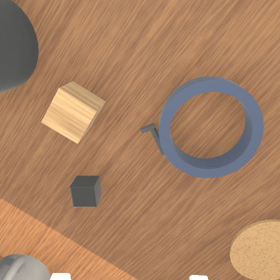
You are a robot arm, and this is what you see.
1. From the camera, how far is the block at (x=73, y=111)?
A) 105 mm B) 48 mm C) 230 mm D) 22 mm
C
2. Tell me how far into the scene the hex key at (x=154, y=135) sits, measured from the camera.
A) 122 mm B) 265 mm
B
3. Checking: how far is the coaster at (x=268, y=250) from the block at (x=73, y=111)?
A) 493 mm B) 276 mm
B
